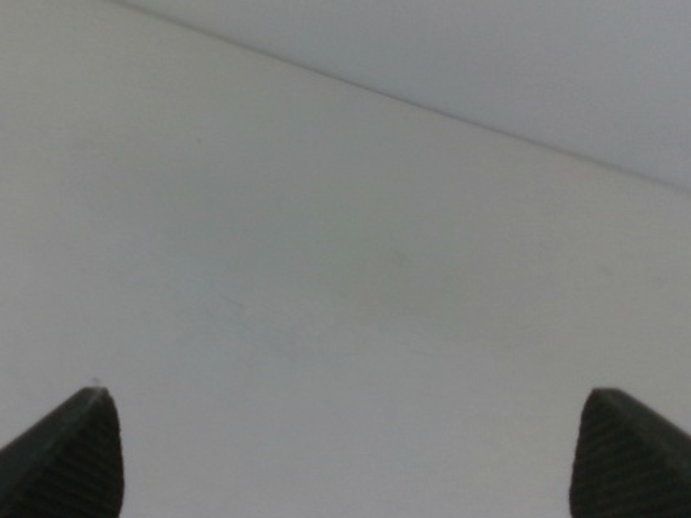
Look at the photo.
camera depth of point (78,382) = 399 millimeters
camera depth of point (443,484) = 393 millimeters
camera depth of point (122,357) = 411 millimeters
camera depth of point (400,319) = 451 millimeters
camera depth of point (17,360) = 401 millimeters
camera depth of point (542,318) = 465 millimeters
